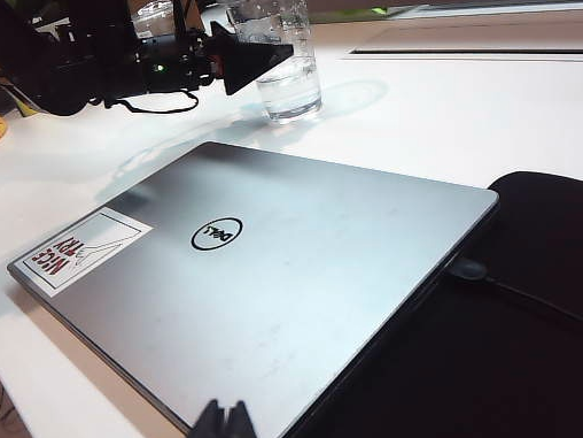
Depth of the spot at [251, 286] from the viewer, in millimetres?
Estimated at 329mm.
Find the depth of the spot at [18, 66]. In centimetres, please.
I'd say 46.8cm.
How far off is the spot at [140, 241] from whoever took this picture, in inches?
Approximately 16.4in.
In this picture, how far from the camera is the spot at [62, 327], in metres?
I'd say 0.383m.
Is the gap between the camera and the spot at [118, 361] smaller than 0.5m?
Yes
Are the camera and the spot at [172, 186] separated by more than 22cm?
Yes
